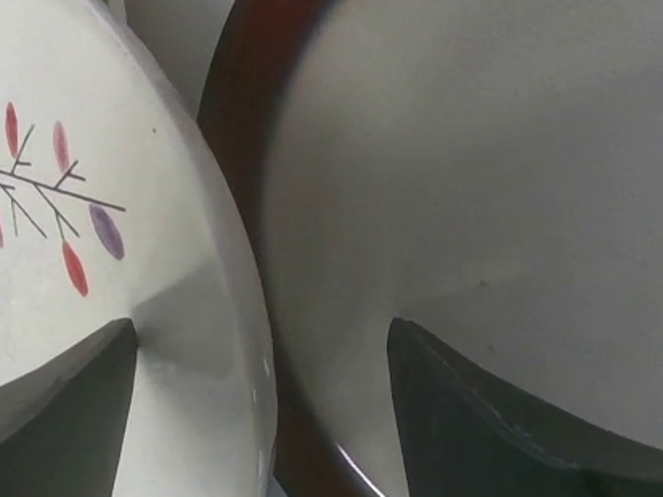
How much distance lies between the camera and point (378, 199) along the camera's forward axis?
0.154m

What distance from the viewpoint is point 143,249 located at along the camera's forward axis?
141 mm

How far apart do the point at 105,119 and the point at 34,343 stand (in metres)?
0.086

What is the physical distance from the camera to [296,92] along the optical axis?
0.158 metres

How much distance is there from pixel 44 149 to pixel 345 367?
0.326 feet

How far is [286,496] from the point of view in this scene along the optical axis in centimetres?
20.2

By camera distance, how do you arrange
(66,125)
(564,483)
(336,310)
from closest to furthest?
(564,483)
(66,125)
(336,310)

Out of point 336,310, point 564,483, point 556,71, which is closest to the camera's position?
point 564,483

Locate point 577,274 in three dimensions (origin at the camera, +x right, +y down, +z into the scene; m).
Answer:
(0.050, 0.006, 0.134)

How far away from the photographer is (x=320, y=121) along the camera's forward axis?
0.515 feet

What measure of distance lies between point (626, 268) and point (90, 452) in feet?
0.355

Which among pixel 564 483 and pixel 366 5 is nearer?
pixel 564 483

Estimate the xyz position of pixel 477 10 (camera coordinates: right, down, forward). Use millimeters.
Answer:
(29, -48, 132)

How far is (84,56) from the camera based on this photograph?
0.452 ft

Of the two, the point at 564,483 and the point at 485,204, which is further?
the point at 485,204

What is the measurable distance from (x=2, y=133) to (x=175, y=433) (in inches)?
3.79

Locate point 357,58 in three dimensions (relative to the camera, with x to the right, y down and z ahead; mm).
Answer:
(6, -44, 147)

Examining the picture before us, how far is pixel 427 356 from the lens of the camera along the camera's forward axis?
0.122m

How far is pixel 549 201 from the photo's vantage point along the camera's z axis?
0.436ft

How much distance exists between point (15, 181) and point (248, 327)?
9.2 centimetres

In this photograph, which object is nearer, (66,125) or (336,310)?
(66,125)

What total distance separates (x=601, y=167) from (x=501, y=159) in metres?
0.019

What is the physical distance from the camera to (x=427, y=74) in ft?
0.459
